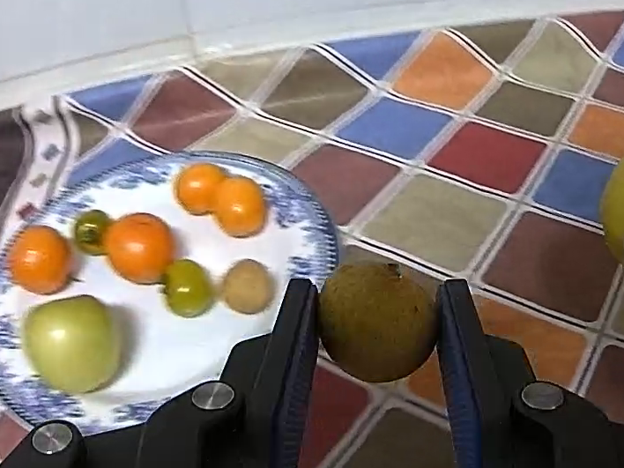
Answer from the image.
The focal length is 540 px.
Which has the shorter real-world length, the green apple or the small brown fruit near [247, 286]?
small brown fruit
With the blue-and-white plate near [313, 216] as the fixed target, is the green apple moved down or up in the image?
up
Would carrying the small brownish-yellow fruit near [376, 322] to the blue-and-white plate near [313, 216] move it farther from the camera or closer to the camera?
farther
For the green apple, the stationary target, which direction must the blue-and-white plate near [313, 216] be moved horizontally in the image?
left
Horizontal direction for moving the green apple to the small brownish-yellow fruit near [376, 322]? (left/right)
right
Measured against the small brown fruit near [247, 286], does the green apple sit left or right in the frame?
left
